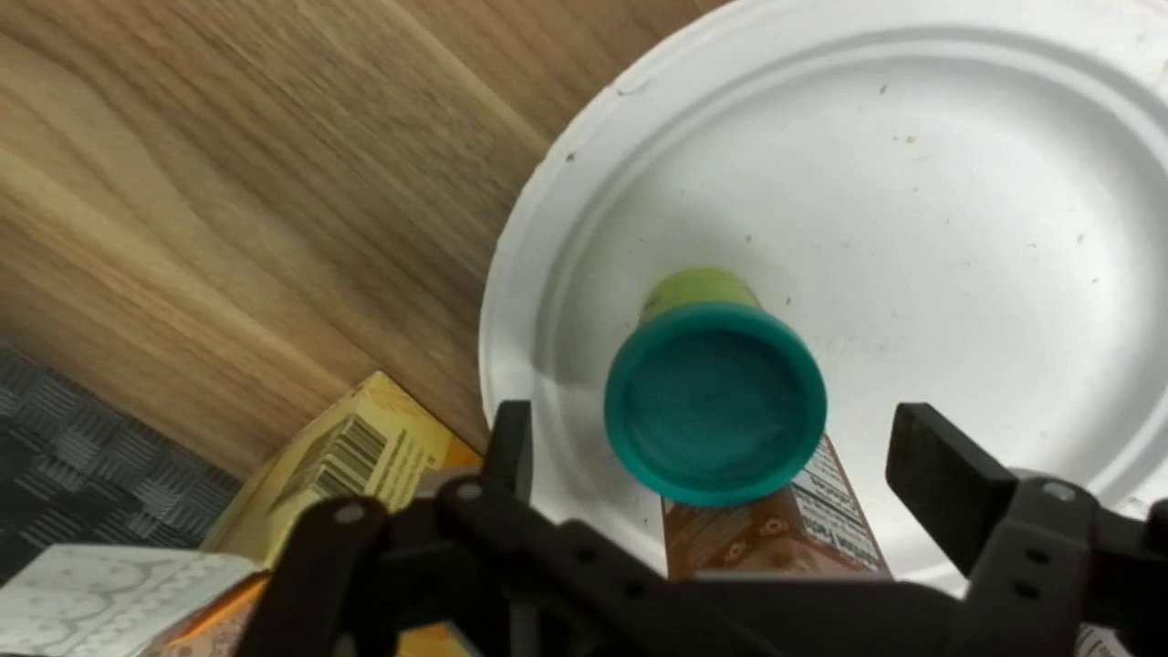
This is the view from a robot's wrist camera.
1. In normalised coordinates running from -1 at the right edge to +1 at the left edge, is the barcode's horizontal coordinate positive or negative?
Positive.
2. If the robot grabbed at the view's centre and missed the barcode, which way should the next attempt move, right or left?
Left.
